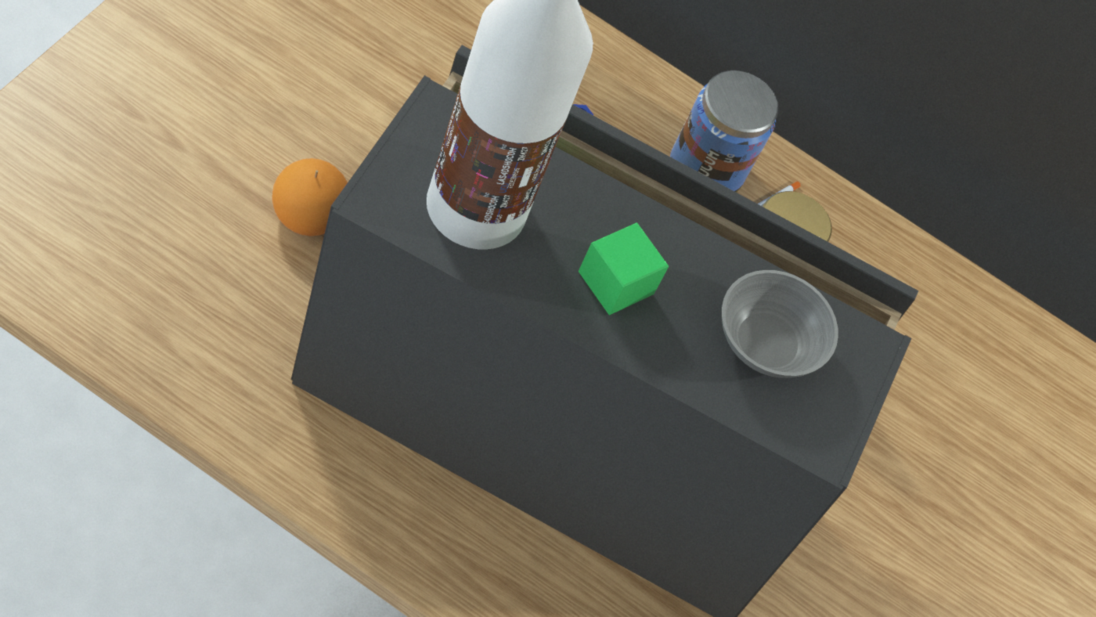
* **camera-to-block seen at (x=623, y=268) distance:** 1.52 m
* **camera-to-spot at (x=29, y=184) distance:** 1.85 m
* **camera-to-jar seen at (x=727, y=128) distance:** 1.93 m
